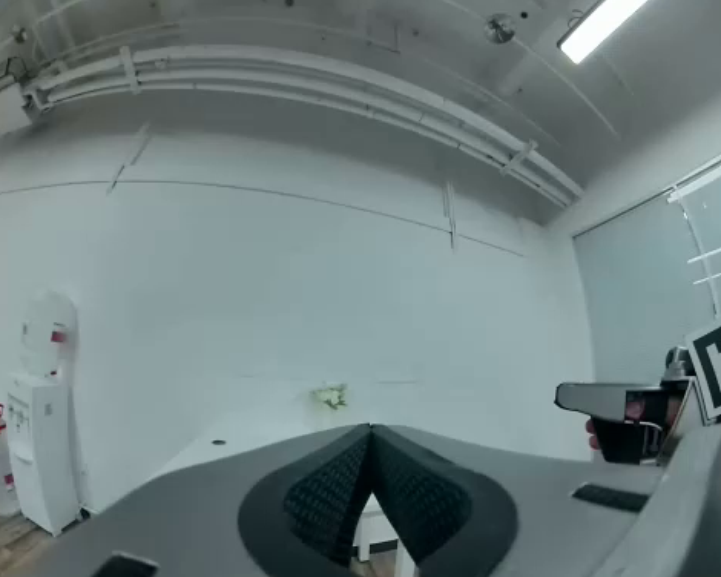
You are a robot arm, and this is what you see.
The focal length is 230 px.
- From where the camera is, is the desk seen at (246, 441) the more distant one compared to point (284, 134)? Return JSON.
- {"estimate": false}
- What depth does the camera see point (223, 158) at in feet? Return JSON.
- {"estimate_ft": 4.7}
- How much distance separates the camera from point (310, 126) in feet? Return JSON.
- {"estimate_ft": 5.7}
